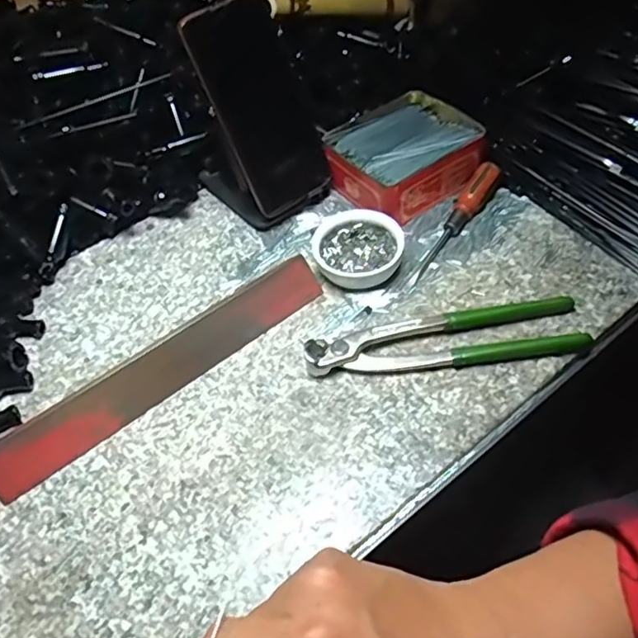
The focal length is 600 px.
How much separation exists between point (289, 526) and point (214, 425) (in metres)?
0.090

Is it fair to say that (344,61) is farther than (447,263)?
Yes

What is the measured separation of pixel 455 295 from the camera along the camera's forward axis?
471 mm

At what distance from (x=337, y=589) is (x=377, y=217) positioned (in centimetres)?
33.4

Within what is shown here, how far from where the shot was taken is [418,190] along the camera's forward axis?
1.670 ft

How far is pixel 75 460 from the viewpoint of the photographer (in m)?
0.411

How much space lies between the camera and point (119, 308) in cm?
49.5

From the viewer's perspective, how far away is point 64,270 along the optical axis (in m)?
0.533

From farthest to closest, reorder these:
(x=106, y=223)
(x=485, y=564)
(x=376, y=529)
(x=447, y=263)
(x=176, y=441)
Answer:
(x=485, y=564), (x=106, y=223), (x=447, y=263), (x=176, y=441), (x=376, y=529)

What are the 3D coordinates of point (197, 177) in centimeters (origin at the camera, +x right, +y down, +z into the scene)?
(-11.9, -13.9, 58.9)

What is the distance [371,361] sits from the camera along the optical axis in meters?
0.434

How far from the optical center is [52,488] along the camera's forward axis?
0.401m

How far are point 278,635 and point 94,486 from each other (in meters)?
0.232

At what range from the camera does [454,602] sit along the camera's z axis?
239mm

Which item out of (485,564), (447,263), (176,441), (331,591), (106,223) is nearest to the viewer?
(331,591)

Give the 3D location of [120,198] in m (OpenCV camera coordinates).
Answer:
(-0.173, -0.106, 0.530)

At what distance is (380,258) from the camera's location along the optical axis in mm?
481

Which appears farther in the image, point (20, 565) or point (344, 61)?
point (344, 61)

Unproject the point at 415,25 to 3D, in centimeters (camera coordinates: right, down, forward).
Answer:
(12.5, -37.9, 75.8)

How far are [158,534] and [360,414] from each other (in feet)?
0.478

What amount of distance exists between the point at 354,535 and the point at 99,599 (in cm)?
14.9

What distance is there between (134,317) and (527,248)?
0.325 meters

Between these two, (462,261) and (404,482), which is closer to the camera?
(404,482)
